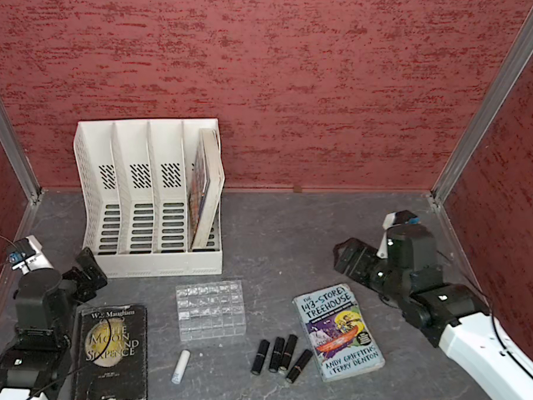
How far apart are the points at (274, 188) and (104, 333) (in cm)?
64.2
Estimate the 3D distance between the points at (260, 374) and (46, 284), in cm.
51.0
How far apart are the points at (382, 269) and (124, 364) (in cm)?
54.9
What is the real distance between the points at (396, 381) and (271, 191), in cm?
61.0
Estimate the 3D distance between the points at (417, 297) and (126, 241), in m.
0.738
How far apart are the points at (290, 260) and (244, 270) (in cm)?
12.3
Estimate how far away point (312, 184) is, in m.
1.262
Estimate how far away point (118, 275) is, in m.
1.036
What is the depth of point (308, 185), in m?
1.268
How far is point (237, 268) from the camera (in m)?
1.064
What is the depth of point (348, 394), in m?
0.874
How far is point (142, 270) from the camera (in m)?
1.028
